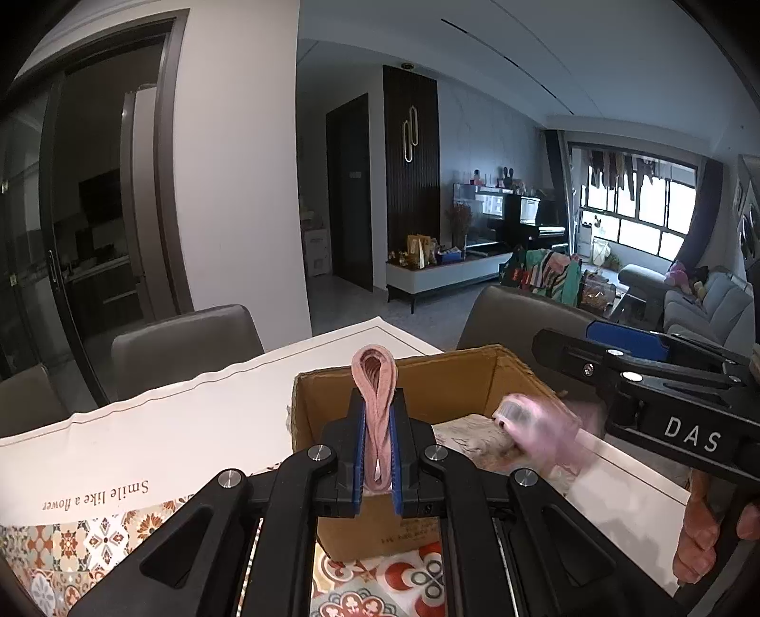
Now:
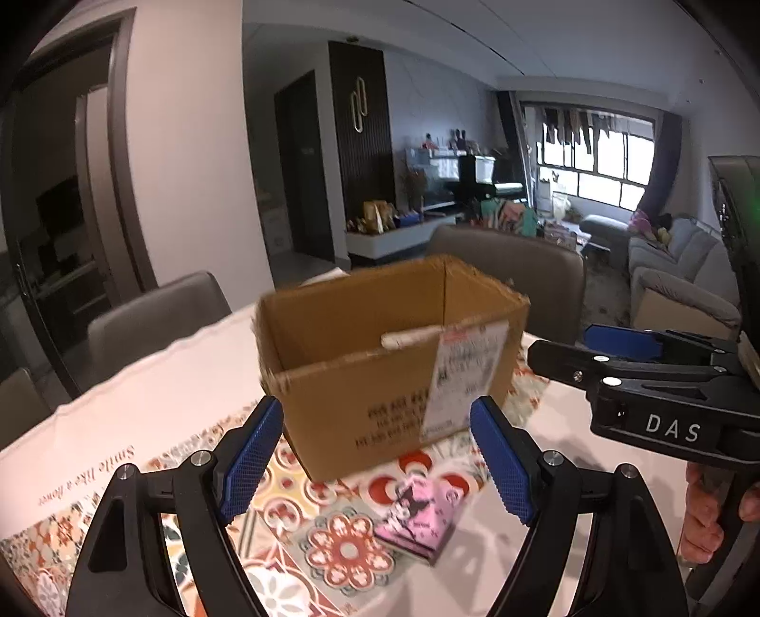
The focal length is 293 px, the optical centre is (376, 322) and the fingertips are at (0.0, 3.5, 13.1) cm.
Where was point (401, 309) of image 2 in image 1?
[444, 394]
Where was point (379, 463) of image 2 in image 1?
[400, 551]
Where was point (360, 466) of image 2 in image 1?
[380, 552]
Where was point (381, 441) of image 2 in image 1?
[406, 537]
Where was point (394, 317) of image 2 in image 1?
[435, 402]
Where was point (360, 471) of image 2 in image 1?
[380, 555]
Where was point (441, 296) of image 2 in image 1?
[487, 384]
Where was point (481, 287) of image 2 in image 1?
[531, 386]
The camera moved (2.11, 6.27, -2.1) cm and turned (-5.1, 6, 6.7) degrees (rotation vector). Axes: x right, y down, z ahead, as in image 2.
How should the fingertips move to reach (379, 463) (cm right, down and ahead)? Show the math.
In image 1: (400, 551)
Lens distortion: too large to triangulate
Depth by eye ≈ 26.9 cm
Right of the camera ≈ 0.3 cm
Down from the camera ≈ 14.1 cm
Offset = (right, down, depth) - fingertips = (0.3, 14.1, 26.9) - (0.0, 3.5, 13.1) = (0.3, 10.6, 13.8) cm
Between the fingers? no
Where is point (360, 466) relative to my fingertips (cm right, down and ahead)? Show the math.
In image 1: (380, 552)
Lens distortion: too large to triangulate
Depth by eye ≈ 25.9 cm
Right of the camera ≈ -1.6 cm
Down from the camera ≈ 13.9 cm
Offset = (right, down, depth) - fingertips = (-1.6, 13.9, 25.9) - (0.0, 3.5, 13.1) = (-1.6, 10.4, 12.8) cm
Between the fingers? no
